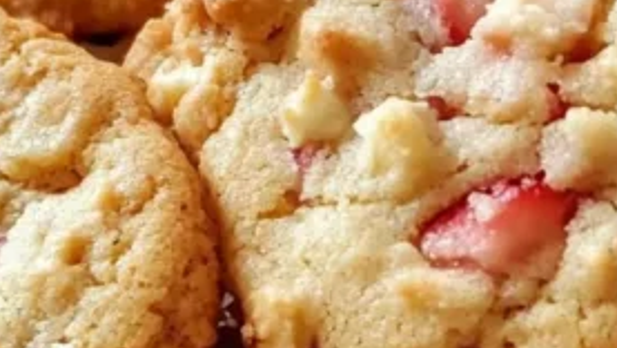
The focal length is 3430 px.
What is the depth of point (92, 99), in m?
0.353
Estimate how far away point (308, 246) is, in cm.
33.6
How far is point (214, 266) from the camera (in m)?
0.341
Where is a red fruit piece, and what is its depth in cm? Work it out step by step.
Location: (497, 228)
Edge pixels: (419, 250), (578, 201)
Size in the image = sqrt((578 - 419)^2 + (250 - 201)^2) = 166 px
Real size: about 1.6 cm
Distance from the camera = focal length * real size / size in the image = 3430 * 1.6 / 166 = 33.1 cm
